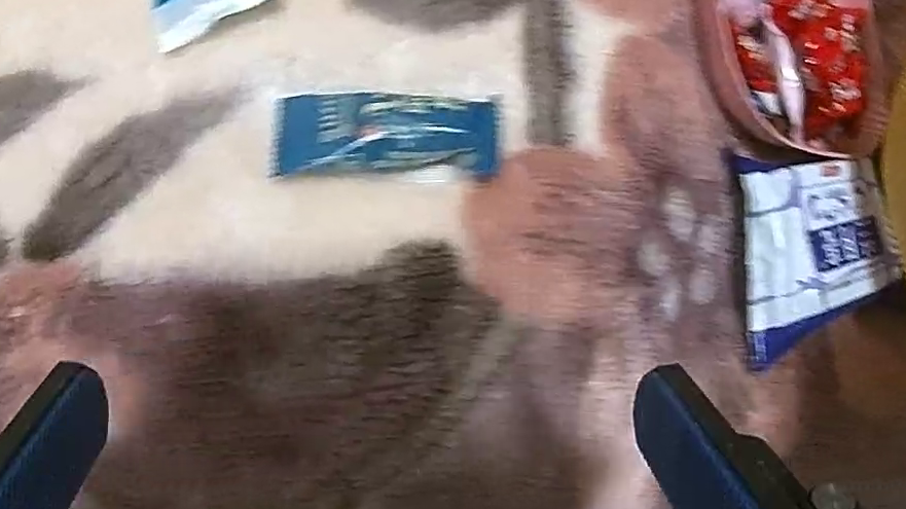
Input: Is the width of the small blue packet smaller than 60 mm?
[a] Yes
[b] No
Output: a
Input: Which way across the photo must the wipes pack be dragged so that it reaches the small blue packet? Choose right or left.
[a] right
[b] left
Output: b
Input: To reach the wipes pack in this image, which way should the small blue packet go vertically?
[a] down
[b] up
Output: a
